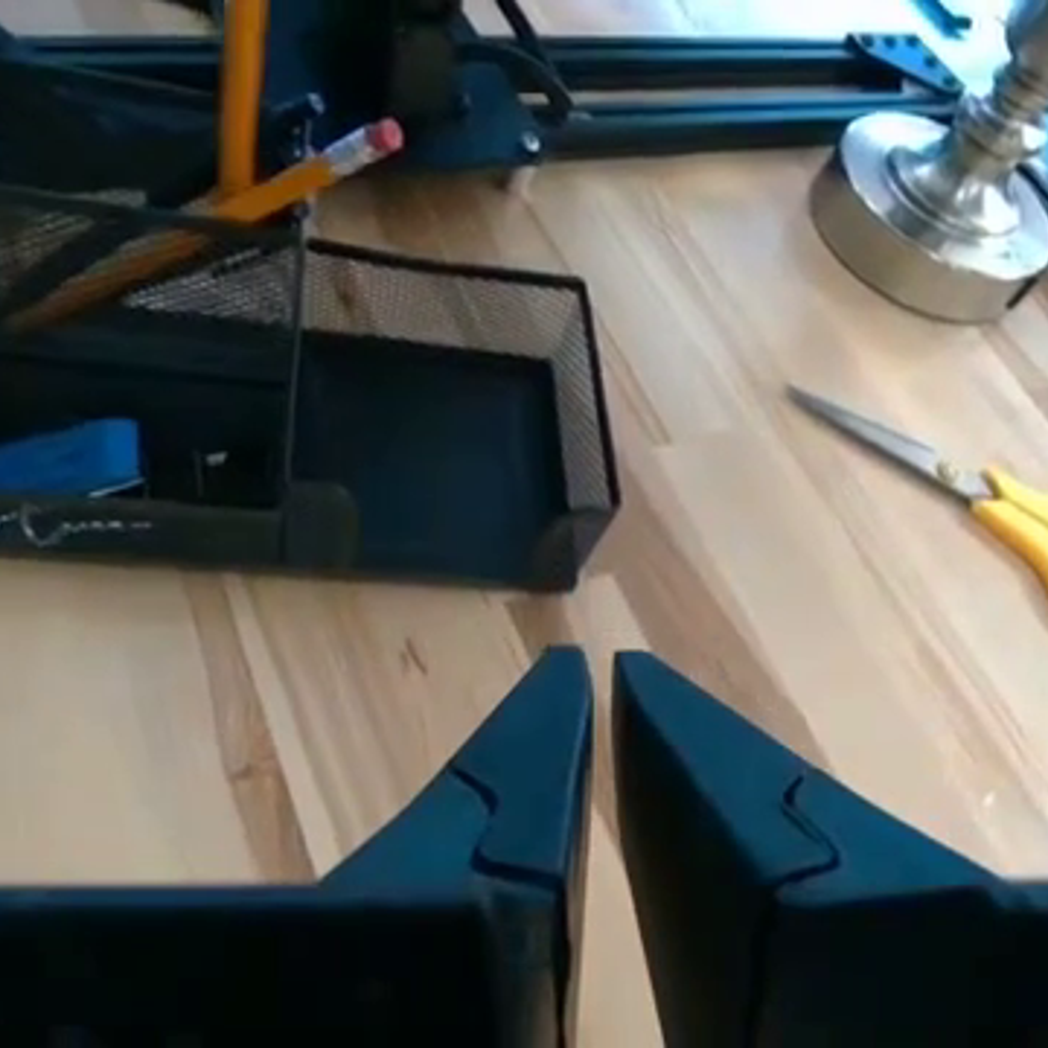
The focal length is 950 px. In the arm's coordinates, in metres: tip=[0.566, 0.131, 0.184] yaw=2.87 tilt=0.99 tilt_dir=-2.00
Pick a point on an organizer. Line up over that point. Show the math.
Organizer: at (260, 438)
Spot straight below the gripper: (410, 971)
Offset right in the picture ≈ -0.064 m
Offset up in the picture ≈ 0.154 m
Picture right, in the arm's axes = (cos(yaw), sin(yaw)) = (cos(2.87), sin(2.87)) = (-0.963, 0.268)
Picture up, in the arm's axes = (-sin(yaw), cos(yaw)) = (-0.268, -0.963)
Move = offset right × picture right + offset up × picture up = -0.064 × (-0.963, 0.268) + 0.154 × (-0.268, -0.963) = (0.020, -0.165) m
Target = tip + move = (0.566, 0.131) + (0.020, -0.165) = (0.586, -0.034) m
Length of the move = √(0.020² + (-0.165)²) = 0.166 m
Already lined up (within 0.02 m)? 0.166 ≥ 0.02, so no
